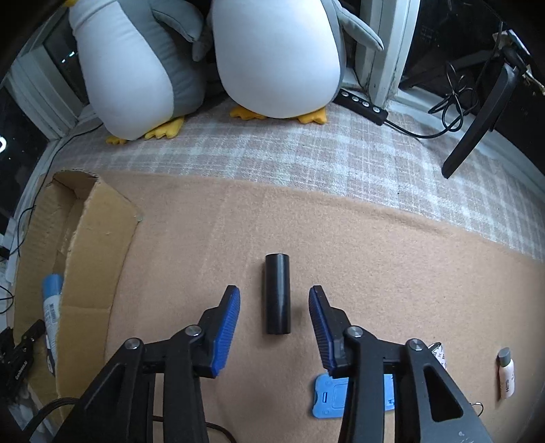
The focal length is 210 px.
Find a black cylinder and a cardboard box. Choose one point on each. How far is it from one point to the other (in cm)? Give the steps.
Black cylinder: at (277, 263), depth ≈ 13.4 cm
Cardboard box: at (101, 223), depth ≈ 12.1 cm
Difference in the image plane ≈ 13.7 cm
Depth difference = 13.4 - 12.1 = 1.3 cm
Total distance = sqrt(difference in the image plane^2 + depth difference^2) = sqrt(13.7^2 + 1.3^2) = 13.8 cm
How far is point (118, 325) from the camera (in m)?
0.139
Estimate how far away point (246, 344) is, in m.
0.130
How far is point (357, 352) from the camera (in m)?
0.064
